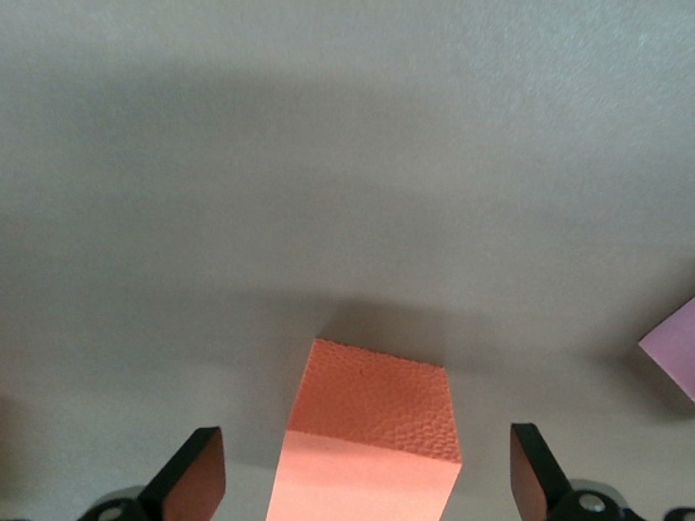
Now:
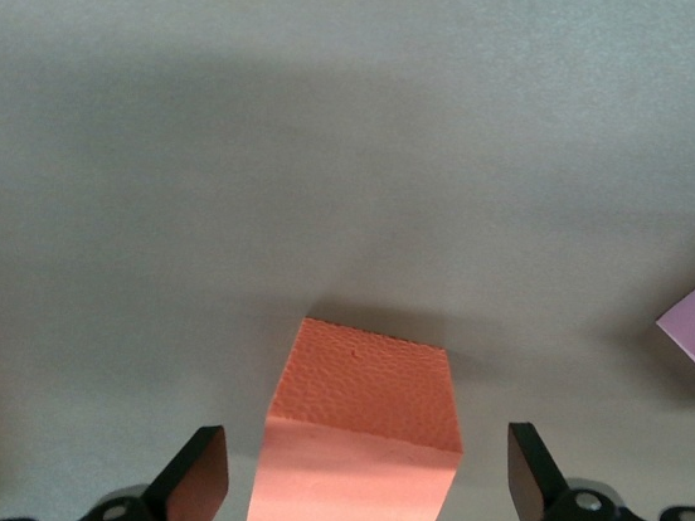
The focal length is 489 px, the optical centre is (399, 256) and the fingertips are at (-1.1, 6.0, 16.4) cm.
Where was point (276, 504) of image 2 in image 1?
[290, 511]
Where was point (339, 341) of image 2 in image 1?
[347, 360]
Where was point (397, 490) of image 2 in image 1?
[402, 497]
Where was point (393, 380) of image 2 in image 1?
[398, 397]
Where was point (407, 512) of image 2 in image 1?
[410, 518]
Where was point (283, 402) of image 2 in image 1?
[300, 417]
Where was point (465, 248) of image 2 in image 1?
[464, 273]
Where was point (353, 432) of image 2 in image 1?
[363, 445]
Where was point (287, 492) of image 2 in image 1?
[301, 501]
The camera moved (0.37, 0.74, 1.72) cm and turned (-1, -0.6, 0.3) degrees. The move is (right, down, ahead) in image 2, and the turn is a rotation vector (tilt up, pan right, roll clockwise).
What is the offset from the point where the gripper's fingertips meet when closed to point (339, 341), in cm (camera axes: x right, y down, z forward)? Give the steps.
Match in image 1: (347, 360)
Lens distortion: small
Corrected for the turn = (347, 360) rotated by (1, 0.6, -0.3) degrees = (353, 351)
Parallax in x = 353 - 339 = 14 px
Pixels from centre = 353 - 399 = -46 px
Depth = (focal length * move right - pixels from centre * move ahead) / parallax = (489 * 0.37 - (-46) * 1.72) / 14 = (180.93 - (-79.12)) / 14 = 260.05 / 14 = 18.6 cm
Right of the camera = (x - centre x) * depth / focal length = (339 - 399) * 18.6 / 489 = -2.3 cm
Down from the camera = (y - centre y) * depth / focal length = (341 - 256) * 18.6 / 489 = 3.2 cm
Offset = (right, down, depth) - fingertips = (-2.3, 3.2, 18.6) - (-1.1, 6.0, 16.4) = (-1.2, -2.8, 2.2) cm
Between the fingers? no
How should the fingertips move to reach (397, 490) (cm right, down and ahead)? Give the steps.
Match in image 1: (402, 497)
Lens distortion: small
Corrected for the turn = (402, 497) rotated by (1, 0.6, -0.3) degrees = (408, 486)
Parallax in x = 408 - 397 = 11 px
Pixels from centre = 408 - 399 = 9 px
Depth = (focal length * move right - pixels from centre * move ahead) / parallax = (489 * 0.37 - 9 * 1.72) / 11 = (180.93 - 15.48) / 11 = 165.45 / 11 = 15.0 cm
Right of the camera = (x - centre x) * depth / focal length = (397 - 399) * 15.0 / 489 = -0.1 cm
Down from the camera = (y - centre y) * depth / focal length = (490 - 256) * 15.0 / 489 = 7.2 cm
Offset = (right, down, depth) - fingertips = (-0.1, 7.2, 15.0) - (-1.1, 6.0, 16.4) = (1.0, 1.2, -1.4) cm
Between the fingers? maybe
